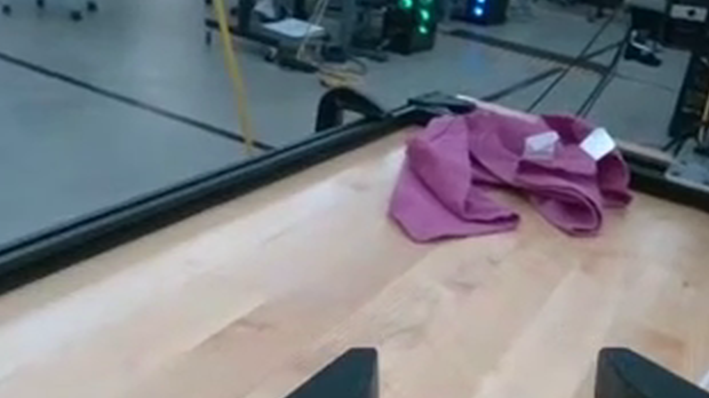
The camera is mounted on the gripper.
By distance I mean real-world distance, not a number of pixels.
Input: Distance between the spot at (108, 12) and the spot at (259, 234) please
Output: 14.5 feet
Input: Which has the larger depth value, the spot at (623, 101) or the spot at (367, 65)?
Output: the spot at (367, 65)
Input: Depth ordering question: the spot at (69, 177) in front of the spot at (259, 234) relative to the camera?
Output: nope
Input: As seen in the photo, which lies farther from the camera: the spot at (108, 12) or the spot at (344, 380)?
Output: the spot at (108, 12)
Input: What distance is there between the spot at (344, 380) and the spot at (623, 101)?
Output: 10.6 feet
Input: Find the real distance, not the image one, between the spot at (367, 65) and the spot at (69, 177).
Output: 5.9 feet
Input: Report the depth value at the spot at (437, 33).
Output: 15.1 feet
